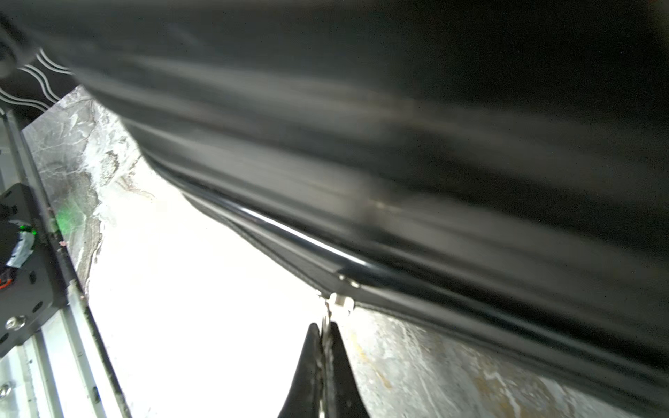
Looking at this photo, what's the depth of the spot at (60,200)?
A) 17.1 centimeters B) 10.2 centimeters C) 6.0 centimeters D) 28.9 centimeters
D
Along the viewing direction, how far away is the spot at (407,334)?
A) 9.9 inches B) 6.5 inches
B
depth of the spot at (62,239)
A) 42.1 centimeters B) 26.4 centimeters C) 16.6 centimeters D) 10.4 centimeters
B
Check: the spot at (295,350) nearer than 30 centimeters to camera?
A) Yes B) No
A
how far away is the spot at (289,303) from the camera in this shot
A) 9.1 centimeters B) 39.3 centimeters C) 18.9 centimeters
C
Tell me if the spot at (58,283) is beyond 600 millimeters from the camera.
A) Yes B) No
B
